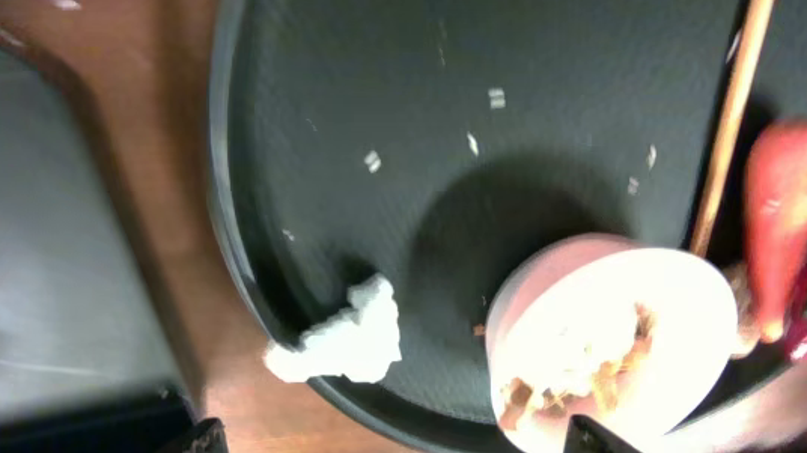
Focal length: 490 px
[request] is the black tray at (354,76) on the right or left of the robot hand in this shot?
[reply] Left
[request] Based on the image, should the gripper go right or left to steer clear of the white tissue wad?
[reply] Right
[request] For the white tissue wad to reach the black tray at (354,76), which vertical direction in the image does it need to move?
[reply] Up
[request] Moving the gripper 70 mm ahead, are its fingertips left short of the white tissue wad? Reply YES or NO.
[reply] YES
